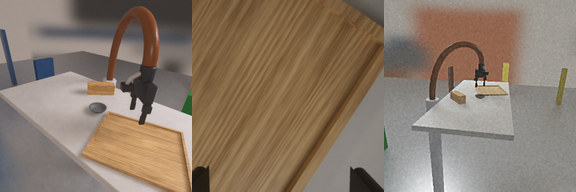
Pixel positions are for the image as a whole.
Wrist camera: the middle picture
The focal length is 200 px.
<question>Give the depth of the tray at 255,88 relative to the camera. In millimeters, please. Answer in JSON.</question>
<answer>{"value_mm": 151}</answer>
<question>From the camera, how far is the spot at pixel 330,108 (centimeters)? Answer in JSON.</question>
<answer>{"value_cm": 15.7}</answer>
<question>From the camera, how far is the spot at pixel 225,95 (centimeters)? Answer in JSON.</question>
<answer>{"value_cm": 15.0}</answer>
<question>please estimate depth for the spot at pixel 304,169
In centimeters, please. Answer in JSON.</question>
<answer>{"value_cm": 15.1}</answer>
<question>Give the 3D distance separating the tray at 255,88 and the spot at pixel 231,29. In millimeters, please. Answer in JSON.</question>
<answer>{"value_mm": 46}</answer>
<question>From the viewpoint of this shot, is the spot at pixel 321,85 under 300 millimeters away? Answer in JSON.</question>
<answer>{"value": true}</answer>
